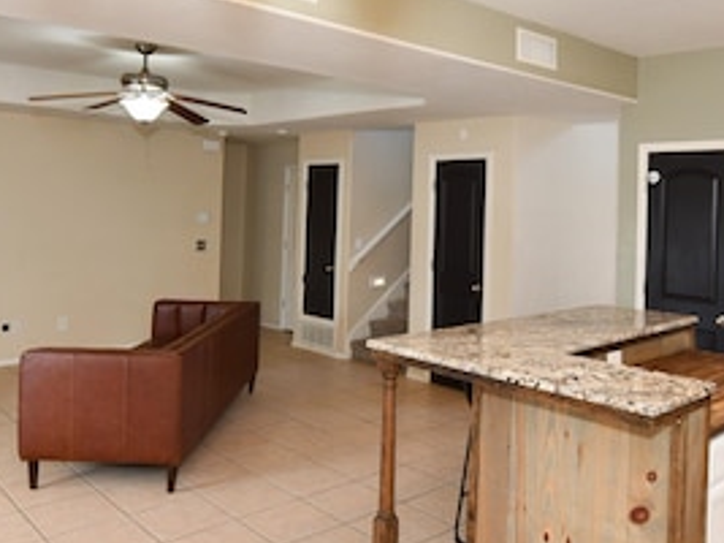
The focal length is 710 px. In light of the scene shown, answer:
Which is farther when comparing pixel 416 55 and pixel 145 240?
pixel 145 240

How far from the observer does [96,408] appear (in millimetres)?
3788

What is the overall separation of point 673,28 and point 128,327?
566cm

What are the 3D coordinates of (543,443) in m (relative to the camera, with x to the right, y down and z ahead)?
(0.60, 0.54, 2.34)

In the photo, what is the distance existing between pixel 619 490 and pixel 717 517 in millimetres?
435

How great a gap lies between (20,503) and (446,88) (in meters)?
3.16

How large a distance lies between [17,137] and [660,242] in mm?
5419

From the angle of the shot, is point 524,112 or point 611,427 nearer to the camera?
point 611,427

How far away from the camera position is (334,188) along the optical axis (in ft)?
23.8

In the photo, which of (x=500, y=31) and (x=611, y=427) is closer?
(x=611, y=427)

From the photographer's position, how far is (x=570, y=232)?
5590 millimetres

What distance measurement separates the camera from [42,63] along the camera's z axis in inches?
219

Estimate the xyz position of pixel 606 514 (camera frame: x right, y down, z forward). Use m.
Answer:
(0.74, 0.71, 2.17)

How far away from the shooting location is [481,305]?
569cm

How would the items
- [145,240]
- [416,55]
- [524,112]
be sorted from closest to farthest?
[416,55] → [524,112] → [145,240]

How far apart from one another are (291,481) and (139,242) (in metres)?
3.97

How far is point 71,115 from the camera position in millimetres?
6503

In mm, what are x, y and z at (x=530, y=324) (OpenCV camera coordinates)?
(774, 224, 3211)

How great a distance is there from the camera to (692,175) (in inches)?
172

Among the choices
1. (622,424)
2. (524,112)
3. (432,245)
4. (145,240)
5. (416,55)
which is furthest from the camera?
(145,240)

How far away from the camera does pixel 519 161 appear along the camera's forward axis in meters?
5.36

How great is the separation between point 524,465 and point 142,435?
2173mm

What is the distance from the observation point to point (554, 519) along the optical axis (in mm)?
2318
